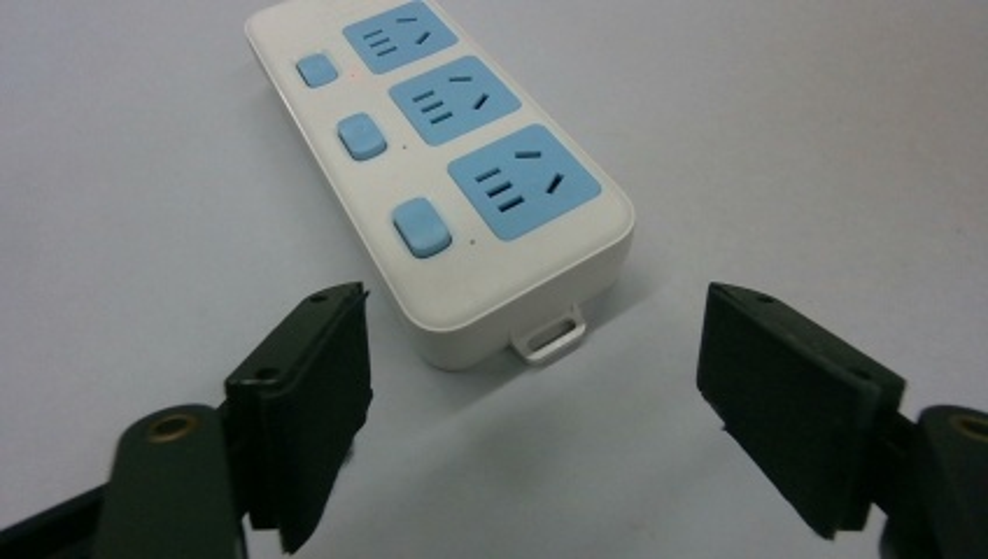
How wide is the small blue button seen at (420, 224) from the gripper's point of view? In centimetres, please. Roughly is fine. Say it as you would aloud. One centimetre.
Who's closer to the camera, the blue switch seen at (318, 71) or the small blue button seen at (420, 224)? The small blue button.
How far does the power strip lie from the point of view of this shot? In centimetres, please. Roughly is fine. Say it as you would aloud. Fourteen centimetres.
